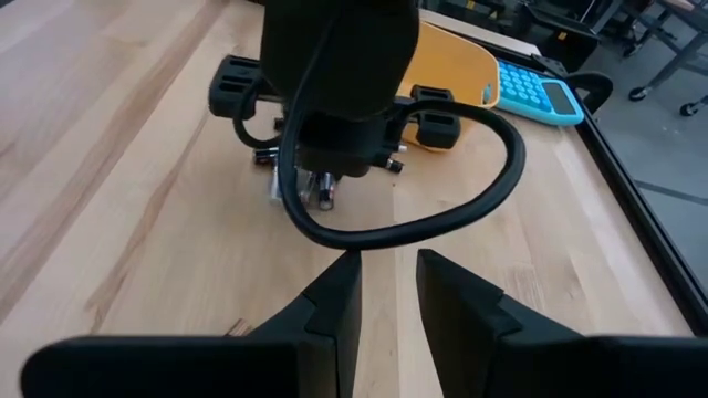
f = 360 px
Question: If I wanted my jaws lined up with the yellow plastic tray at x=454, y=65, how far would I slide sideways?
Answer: 116 mm right.

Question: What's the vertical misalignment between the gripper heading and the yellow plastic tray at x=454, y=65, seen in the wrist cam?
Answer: 57 mm up.

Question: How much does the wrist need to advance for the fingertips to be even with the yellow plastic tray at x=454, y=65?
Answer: 399 mm.

